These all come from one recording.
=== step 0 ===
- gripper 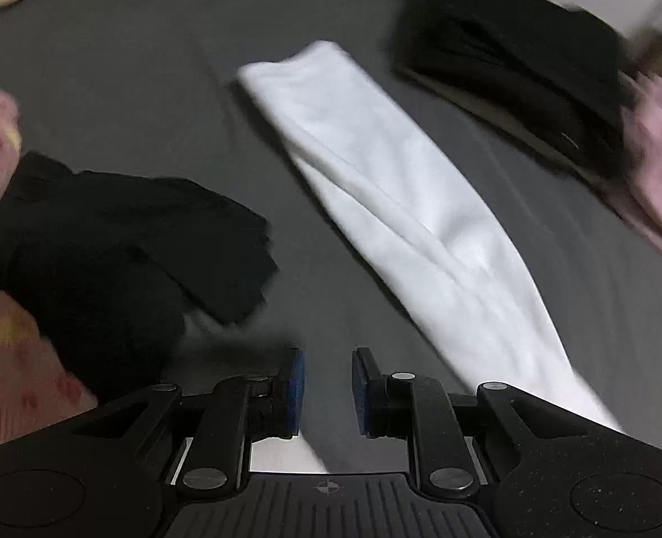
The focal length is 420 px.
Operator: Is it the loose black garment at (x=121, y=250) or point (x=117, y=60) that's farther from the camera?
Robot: point (x=117, y=60)
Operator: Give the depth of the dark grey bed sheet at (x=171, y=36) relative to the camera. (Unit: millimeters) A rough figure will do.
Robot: 287 mm
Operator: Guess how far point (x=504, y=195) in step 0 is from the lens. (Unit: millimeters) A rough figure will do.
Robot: 286 mm
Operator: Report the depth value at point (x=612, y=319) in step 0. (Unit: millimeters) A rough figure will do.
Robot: 269 mm
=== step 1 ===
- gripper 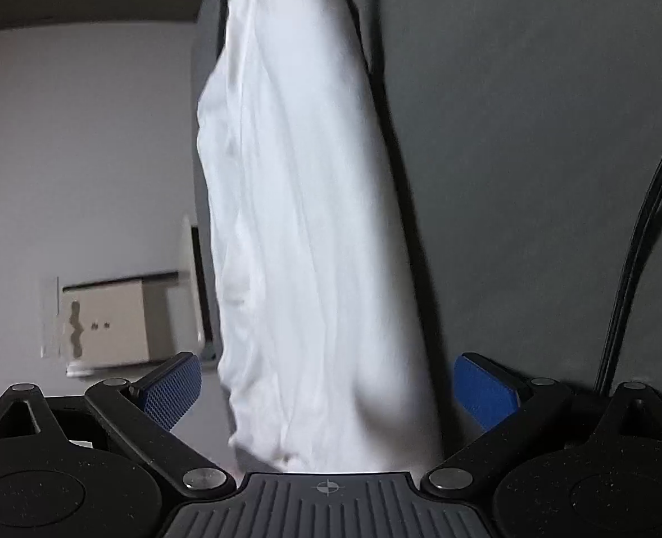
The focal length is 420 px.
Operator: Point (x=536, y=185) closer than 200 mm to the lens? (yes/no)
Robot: yes
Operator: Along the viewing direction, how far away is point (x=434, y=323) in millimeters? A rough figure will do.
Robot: 155 mm
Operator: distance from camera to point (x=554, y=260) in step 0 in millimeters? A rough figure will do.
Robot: 276 mm
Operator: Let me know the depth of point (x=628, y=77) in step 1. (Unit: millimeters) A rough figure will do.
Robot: 74 mm
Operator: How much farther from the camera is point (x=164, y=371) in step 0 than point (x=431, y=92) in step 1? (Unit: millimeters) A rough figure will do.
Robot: 57 mm
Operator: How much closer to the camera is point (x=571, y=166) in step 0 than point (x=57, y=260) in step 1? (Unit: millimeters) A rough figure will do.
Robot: 1195 mm
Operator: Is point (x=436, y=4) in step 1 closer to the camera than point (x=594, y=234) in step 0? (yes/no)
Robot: yes
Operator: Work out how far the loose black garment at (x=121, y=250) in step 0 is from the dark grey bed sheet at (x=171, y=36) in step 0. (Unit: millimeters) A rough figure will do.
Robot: 207 mm
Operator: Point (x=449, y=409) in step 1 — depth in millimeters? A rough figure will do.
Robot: 150 mm
